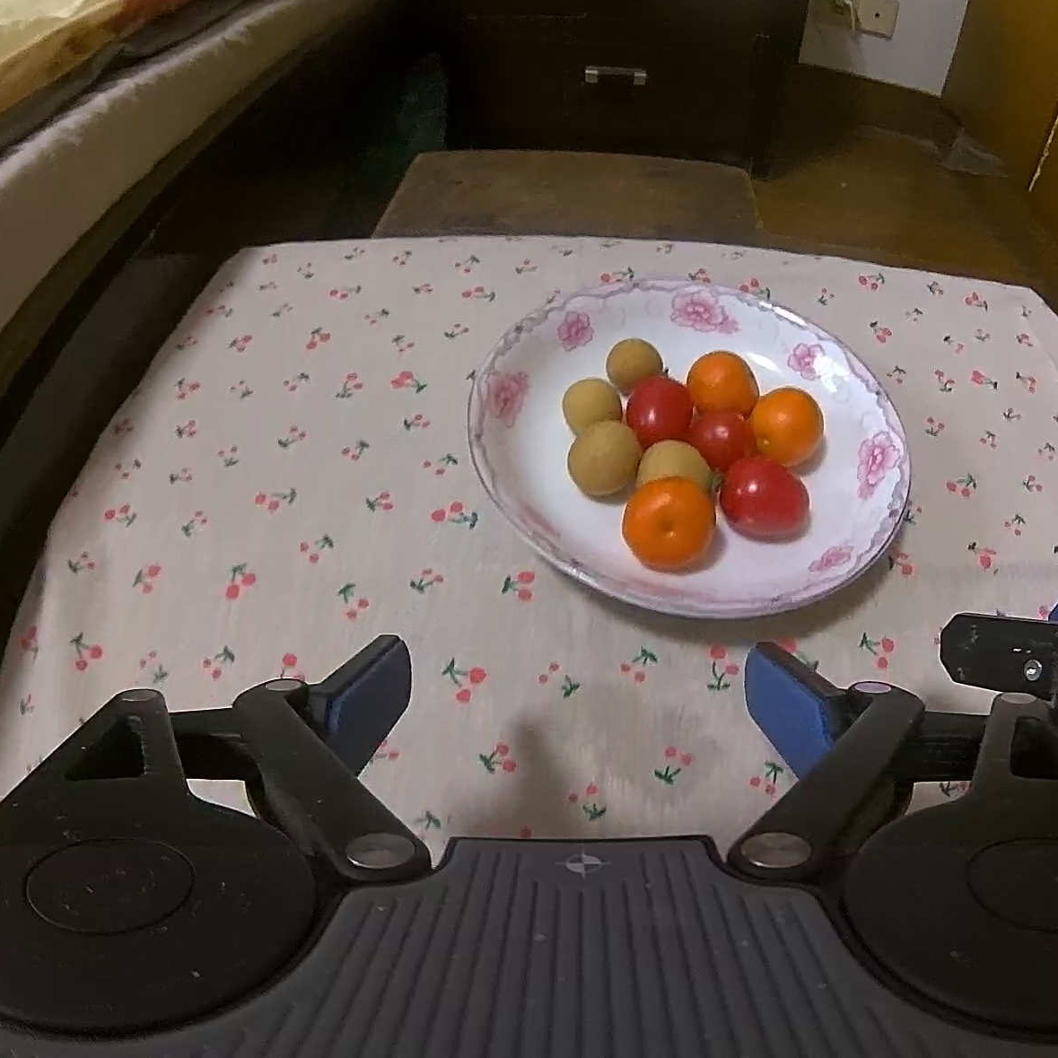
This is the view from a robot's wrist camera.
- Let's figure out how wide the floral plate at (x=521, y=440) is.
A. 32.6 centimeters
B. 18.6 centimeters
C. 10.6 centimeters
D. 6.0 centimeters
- B.
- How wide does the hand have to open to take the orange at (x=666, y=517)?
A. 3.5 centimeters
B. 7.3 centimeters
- A.
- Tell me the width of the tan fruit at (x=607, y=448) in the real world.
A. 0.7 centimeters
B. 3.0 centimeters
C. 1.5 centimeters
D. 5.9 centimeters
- B.
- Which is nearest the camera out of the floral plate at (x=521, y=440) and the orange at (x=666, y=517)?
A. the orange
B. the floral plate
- A.
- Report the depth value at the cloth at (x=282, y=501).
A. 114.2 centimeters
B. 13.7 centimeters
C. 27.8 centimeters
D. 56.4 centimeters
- C.
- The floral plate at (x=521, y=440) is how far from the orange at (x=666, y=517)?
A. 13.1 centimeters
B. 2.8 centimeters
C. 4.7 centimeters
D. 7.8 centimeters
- D.
